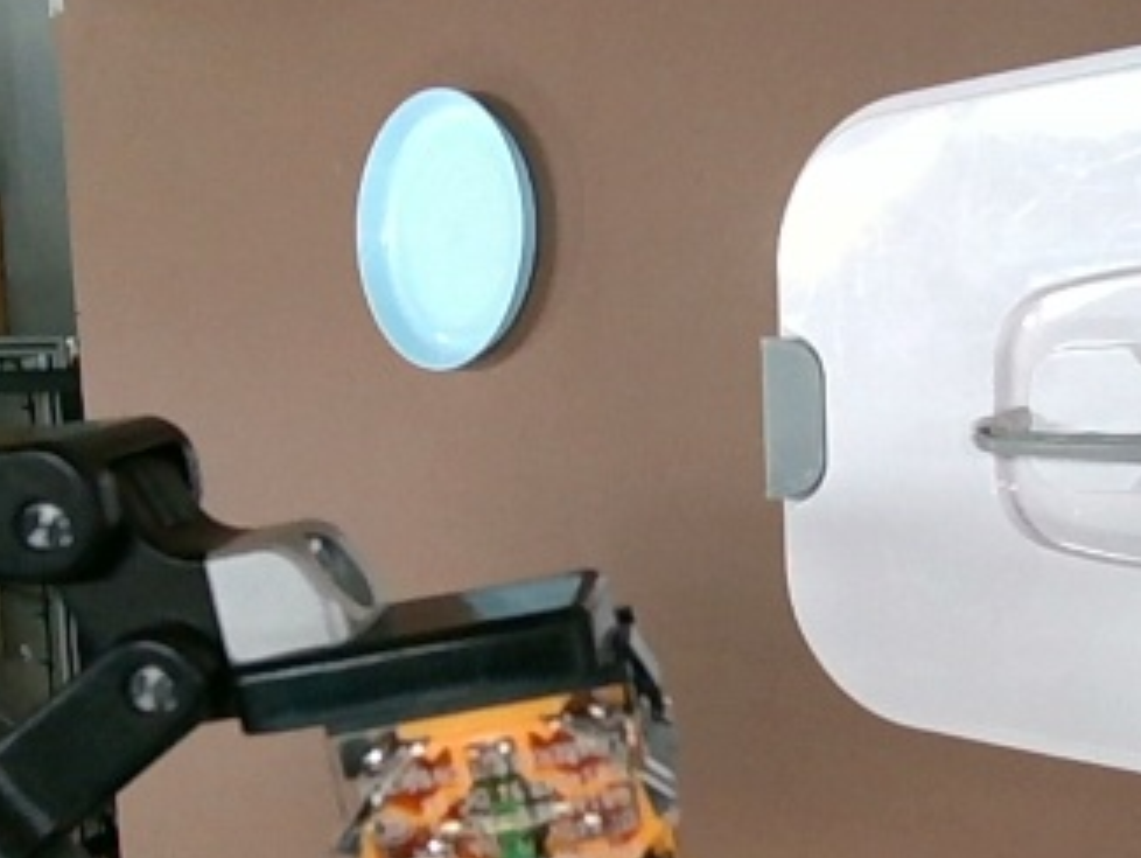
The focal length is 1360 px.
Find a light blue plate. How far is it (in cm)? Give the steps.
Position in the image: (449, 211)
Opposite edges: (446, 89), (446, 369)
Apparent span = 369 - 89 = 280 px
True span: about 18.4 cm
Distance = focal length * true span / apparent span = 1360 * 18.4 / 280 = 89.4 cm
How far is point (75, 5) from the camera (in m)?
1.28
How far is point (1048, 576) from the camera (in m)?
0.47
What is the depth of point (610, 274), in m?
0.82
